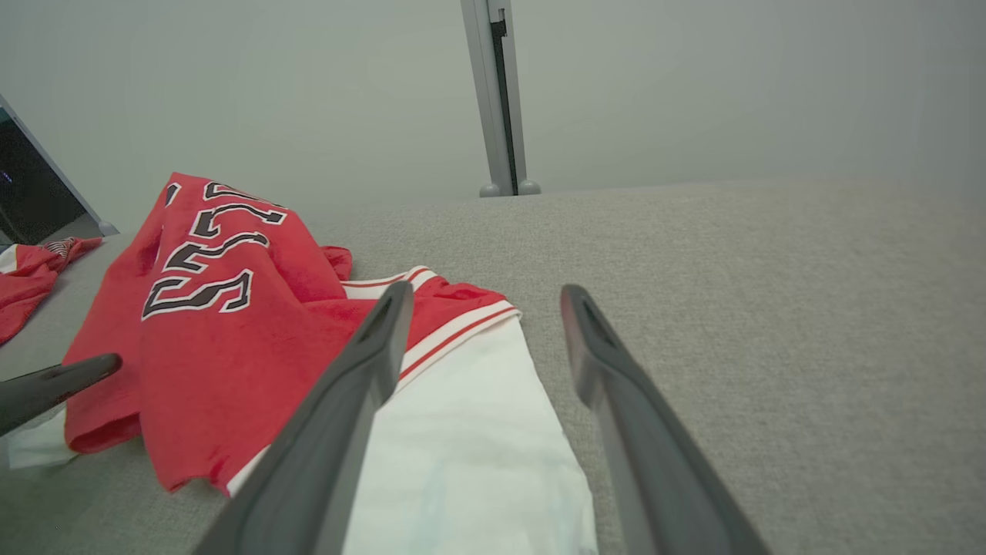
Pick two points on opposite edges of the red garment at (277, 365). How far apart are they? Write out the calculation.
Actual size: about 13.2 cm
Opposite edges: (234, 474), (325, 247)
Size in pixels = sqrt((325 - 234)^2 + (474 - 247)^2) = 245 px
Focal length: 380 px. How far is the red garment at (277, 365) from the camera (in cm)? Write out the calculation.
Depth = focal length * actual size / size in pixels = 380 * 13.2 / 245 = 20.5 cm
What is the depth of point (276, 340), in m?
0.193
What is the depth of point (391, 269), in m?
0.294
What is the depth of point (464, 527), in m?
0.146
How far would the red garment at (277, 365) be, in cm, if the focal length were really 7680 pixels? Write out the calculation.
Depth = focal length * actual size / size in pixels = 7680 * 13.2 / 245 = 413.8 cm
